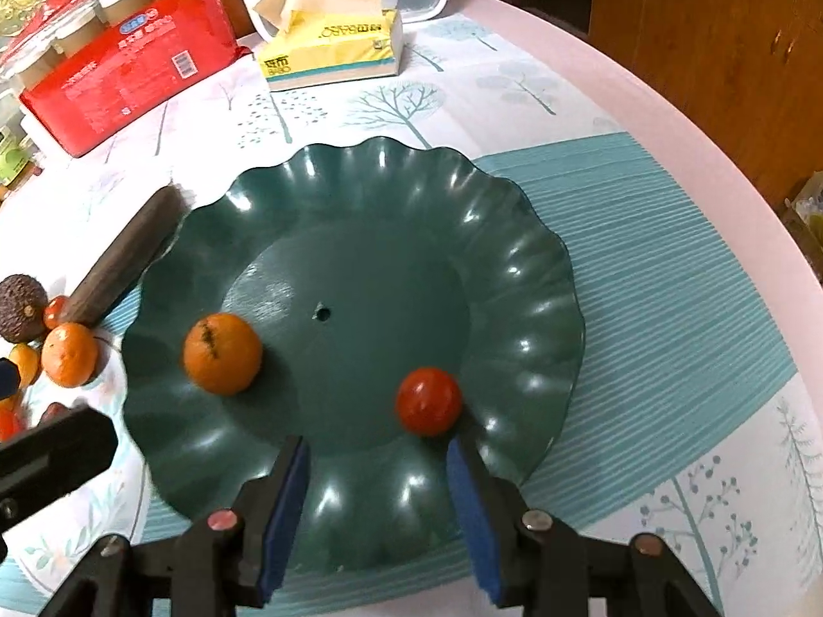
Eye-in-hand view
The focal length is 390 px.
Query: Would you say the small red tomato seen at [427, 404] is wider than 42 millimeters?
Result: no
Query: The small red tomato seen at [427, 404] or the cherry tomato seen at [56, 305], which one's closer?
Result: the small red tomato
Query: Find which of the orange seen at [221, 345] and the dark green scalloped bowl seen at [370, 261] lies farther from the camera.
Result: the dark green scalloped bowl
